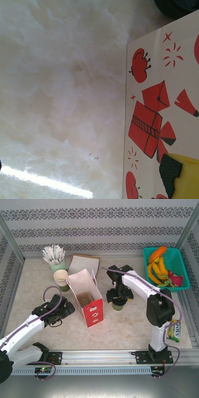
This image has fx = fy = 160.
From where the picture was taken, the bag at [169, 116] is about fourteen centimetres away.
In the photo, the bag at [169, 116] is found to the right of the gripper.
